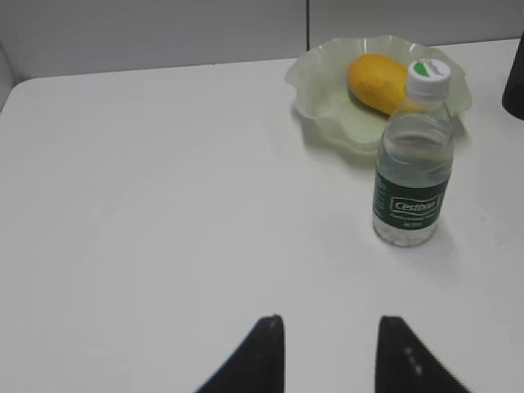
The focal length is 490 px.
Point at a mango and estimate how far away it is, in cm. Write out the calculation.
Location: (376, 84)
Endpoints: (365, 106), (389, 58)
Size in the image = √((389 − 365)² + (106 − 58)²) = 54 px
True size ≈ 6.1 cm
Depth = focal length × true size ÷ size in the image = 490 × 6.1 ÷ 54 = 55.4 cm
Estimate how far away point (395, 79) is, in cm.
55.8
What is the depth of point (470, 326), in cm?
39.8
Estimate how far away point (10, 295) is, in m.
0.413
